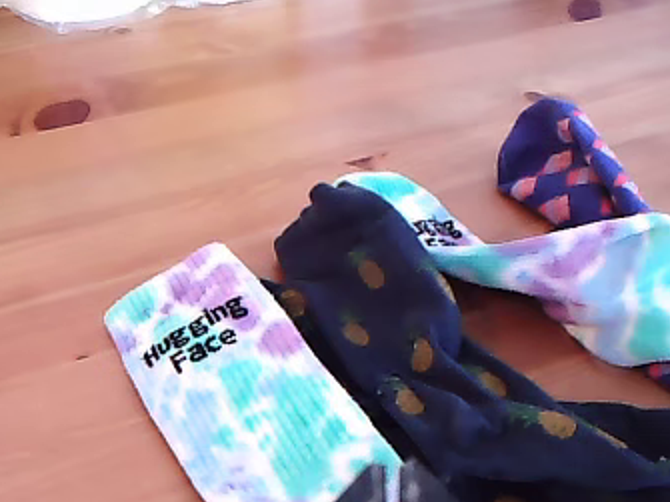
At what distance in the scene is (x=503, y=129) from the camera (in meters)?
0.574

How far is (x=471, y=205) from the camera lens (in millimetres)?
520

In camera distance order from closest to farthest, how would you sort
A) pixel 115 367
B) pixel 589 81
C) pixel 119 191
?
pixel 115 367
pixel 119 191
pixel 589 81

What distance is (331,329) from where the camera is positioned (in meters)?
0.416

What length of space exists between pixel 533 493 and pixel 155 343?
18.4 cm

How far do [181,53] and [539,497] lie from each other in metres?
0.398

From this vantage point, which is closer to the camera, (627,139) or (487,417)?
(487,417)

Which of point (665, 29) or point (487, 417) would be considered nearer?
point (487, 417)

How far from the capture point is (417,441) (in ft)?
1.230

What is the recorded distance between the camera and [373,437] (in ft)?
1.213

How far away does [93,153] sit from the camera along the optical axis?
21.47 inches

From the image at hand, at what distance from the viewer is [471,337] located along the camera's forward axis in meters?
0.449

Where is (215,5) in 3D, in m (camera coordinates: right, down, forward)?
(-0.087, -0.178, 0.672)

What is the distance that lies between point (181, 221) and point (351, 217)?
0.349 feet

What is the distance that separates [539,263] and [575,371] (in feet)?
0.186

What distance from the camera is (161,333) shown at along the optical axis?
1.399 ft

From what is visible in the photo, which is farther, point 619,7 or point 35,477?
point 619,7

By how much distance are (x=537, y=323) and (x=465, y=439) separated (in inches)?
4.41

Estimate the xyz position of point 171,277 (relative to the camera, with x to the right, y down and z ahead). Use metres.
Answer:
(-0.081, 0.013, 0.449)

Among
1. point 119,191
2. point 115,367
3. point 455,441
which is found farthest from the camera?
point 119,191

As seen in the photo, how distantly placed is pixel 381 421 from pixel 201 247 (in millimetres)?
158

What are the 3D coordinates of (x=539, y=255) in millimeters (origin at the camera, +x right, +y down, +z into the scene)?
(103, 2, 452)

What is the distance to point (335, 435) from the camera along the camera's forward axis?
0.372m
